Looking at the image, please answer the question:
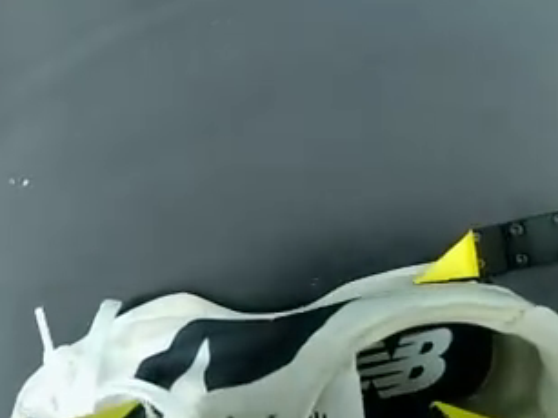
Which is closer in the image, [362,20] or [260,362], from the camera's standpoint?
[260,362]

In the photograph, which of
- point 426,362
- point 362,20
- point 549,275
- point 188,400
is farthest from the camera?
point 362,20

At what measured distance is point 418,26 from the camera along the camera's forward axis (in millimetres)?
223

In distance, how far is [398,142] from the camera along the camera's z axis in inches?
8.30

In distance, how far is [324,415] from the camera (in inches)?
4.03

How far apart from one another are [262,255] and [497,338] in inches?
5.03

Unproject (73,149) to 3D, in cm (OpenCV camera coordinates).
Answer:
(-13.3, -4.3, 22.3)

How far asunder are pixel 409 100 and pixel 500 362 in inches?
6.04

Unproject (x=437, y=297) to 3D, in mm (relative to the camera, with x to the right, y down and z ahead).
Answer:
(57, 30, 126)

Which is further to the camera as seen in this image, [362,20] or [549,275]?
[362,20]

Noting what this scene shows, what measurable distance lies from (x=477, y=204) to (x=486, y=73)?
0.300 feet

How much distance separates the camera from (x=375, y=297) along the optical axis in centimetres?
13.3

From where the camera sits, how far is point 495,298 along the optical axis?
0.391 feet

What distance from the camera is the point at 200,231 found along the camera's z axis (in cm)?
20.9

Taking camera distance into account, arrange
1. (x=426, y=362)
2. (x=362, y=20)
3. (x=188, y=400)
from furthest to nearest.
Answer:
(x=362, y=20), (x=426, y=362), (x=188, y=400)

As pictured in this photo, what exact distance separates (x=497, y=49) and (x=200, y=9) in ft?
0.661

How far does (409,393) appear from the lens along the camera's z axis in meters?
0.154

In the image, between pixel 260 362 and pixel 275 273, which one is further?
pixel 275 273

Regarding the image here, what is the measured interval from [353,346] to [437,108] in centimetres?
16.1

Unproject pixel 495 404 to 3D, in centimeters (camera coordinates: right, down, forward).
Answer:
(9.7, 8.3, 13.3)

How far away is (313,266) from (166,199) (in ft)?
0.300

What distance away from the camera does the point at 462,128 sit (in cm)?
21.0

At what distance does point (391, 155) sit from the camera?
0.210m
